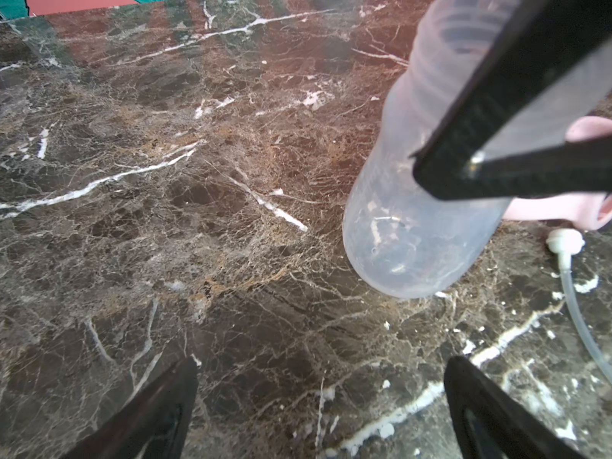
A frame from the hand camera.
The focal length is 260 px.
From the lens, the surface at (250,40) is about 316 mm away.
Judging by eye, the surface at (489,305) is 167 mm from the camera.
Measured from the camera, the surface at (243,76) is 286 mm away.
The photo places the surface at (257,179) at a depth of 222 mm.
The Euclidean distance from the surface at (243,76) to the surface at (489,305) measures 305 mm.
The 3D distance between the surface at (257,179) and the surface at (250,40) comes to 203 mm.
